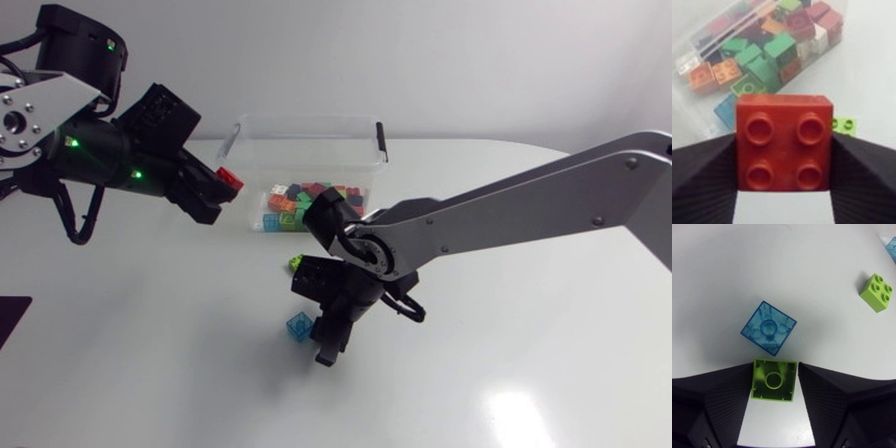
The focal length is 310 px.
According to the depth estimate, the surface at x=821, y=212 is 12 in from the camera.
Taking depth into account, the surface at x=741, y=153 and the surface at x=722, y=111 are 9 in apart.
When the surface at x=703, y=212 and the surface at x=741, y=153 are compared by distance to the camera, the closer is the surface at x=703, y=212.
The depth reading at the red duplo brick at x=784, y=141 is 4 in.
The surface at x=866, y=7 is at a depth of 16 in.
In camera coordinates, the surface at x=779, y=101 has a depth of 4 in.
